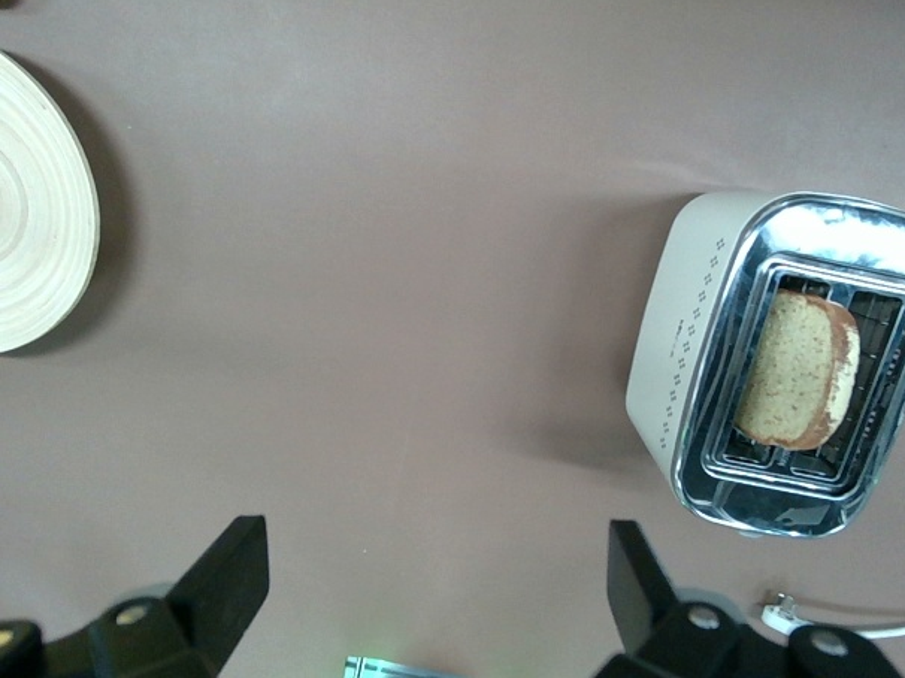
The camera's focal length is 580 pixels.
> Please find the distance between the toaster at pixel (678, 365) and the gripper's fingertips.
~32.7 centimeters
